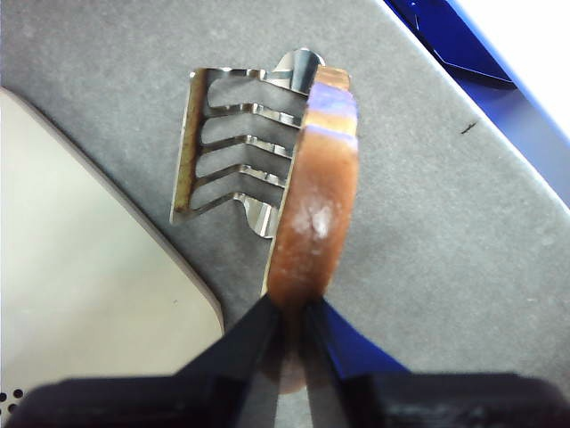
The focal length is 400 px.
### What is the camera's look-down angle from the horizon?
64°.

